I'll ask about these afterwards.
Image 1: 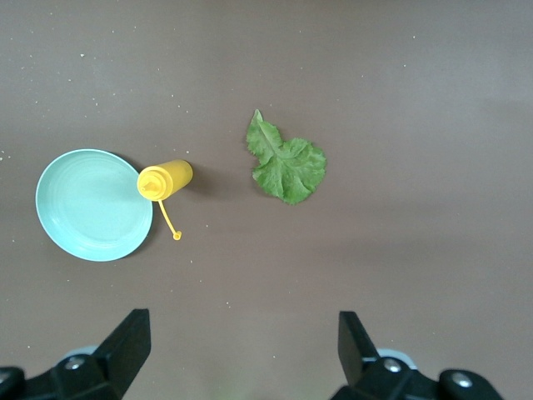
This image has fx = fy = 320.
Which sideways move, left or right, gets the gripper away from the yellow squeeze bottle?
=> right
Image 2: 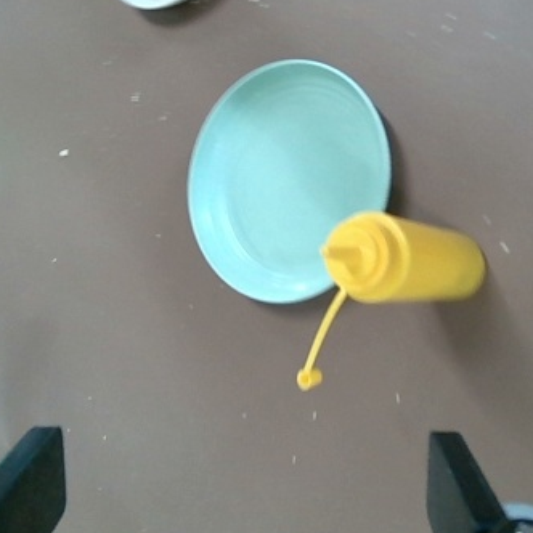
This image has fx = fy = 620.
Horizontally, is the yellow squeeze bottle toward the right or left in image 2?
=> right
